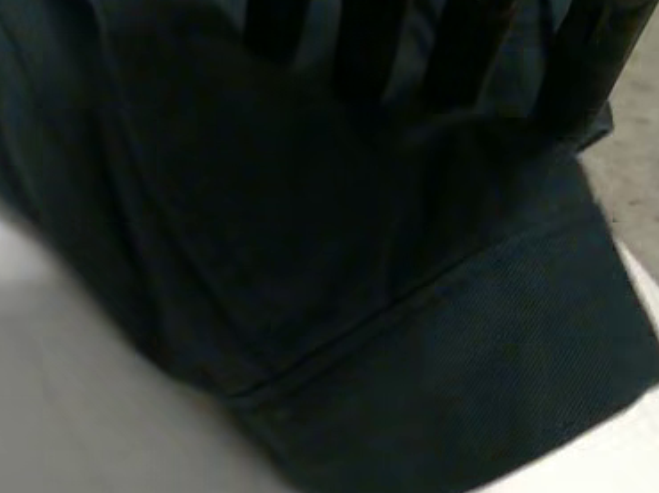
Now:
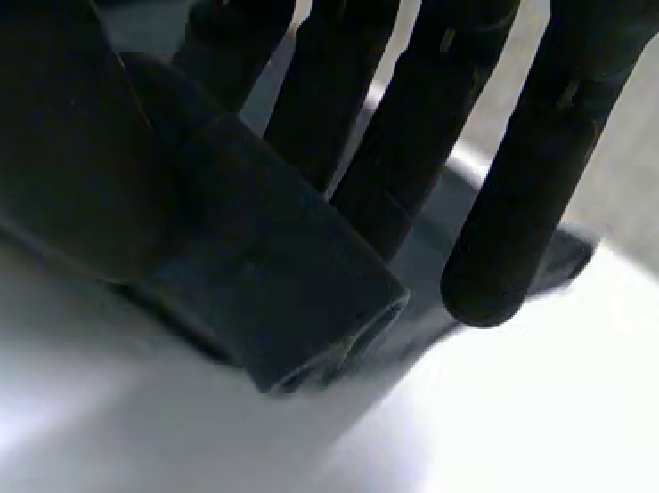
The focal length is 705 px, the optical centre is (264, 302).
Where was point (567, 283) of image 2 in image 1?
hidden
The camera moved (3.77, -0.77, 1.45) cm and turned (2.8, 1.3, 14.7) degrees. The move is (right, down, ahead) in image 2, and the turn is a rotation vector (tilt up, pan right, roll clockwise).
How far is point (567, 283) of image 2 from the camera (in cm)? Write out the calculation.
Match in image 1: hidden, so can't triangulate
Depth ≈ 47.3 cm
